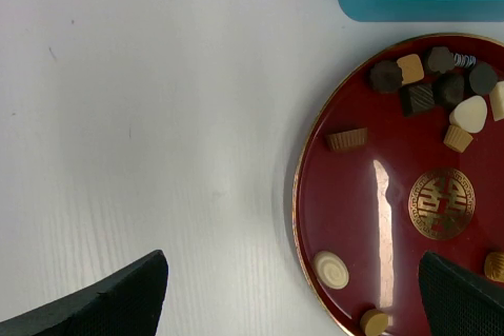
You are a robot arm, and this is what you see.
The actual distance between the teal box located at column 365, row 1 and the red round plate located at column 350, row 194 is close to 159 mm.
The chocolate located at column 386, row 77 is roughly 30 mm across.
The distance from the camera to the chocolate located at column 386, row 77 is 350 mm.
